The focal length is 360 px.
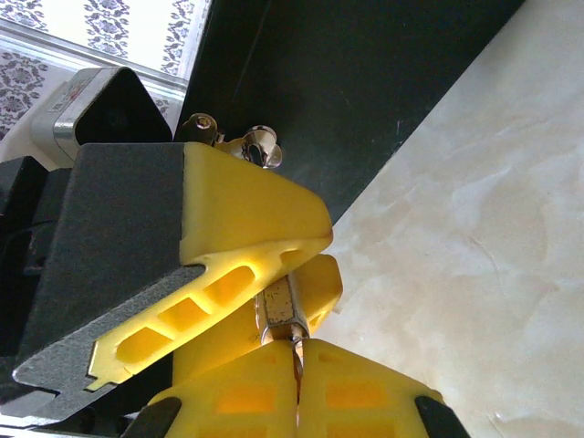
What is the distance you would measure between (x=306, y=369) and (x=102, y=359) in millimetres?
42

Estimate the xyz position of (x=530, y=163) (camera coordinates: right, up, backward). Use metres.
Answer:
(0.064, 0.016, -0.096)

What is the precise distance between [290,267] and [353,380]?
29mm

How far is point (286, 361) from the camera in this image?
7.7cm

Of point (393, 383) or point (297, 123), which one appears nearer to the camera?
point (393, 383)

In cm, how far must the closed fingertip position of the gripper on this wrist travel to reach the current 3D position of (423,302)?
5.2

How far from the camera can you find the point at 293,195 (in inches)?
3.55

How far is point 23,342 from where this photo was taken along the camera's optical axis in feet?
0.21

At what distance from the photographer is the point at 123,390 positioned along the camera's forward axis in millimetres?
109

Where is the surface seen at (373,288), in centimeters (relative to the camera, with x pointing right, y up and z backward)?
(3.3, -2.7, -14.6)

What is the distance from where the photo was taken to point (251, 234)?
75 mm

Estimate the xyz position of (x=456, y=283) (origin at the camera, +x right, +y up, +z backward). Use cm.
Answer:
(5.1, -1.9, -11.0)

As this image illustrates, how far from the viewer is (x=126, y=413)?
0.11 metres

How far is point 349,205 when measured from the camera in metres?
0.17

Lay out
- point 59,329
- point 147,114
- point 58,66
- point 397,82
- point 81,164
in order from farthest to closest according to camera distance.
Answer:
point 58,66 → point 147,114 → point 397,82 → point 81,164 → point 59,329

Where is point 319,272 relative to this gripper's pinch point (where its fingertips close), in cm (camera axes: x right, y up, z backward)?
(0.8, 1.9, -2.2)

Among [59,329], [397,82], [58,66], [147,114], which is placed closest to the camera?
[59,329]

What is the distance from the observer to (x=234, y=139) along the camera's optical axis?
0.447 ft

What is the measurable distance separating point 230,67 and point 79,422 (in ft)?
0.36

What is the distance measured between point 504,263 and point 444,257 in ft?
0.07

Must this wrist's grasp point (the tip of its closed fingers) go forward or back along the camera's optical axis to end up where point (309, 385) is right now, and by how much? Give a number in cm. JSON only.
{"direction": "back", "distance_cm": 2.6}

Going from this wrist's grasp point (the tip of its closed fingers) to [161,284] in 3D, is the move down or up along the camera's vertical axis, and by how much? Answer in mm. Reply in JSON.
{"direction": "up", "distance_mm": 24}

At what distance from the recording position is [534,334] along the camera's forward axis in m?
0.09

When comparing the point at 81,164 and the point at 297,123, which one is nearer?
the point at 81,164

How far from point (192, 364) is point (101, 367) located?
37 millimetres

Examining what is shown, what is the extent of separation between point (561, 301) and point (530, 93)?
0.188ft

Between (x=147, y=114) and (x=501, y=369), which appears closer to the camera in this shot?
(x=501, y=369)
